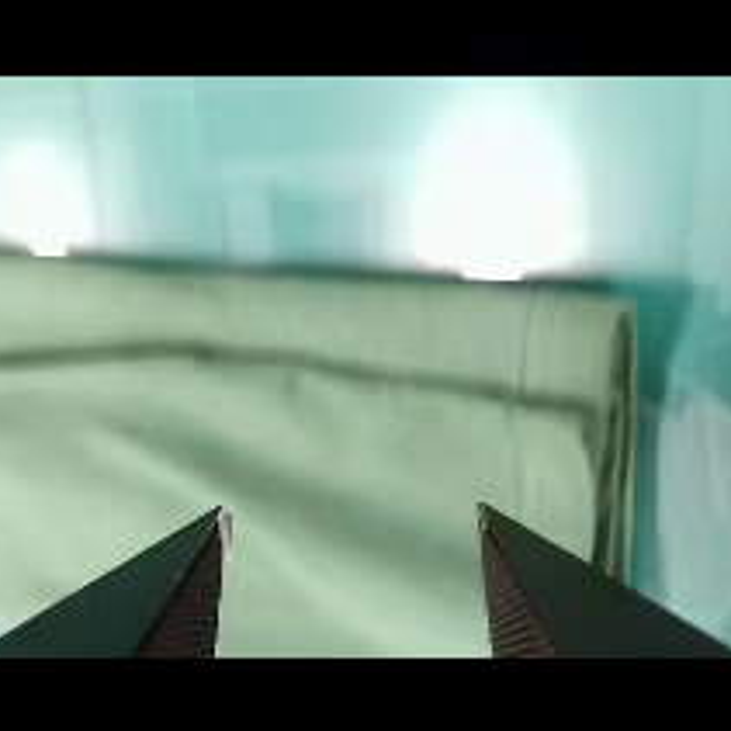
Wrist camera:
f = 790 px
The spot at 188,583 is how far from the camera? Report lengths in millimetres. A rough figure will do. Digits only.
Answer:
134
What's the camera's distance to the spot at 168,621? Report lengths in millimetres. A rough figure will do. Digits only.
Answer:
125
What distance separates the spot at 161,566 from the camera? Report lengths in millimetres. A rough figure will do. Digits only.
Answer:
132
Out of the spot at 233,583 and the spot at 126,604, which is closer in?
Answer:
spot at 126,604
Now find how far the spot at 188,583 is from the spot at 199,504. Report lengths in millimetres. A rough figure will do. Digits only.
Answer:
179
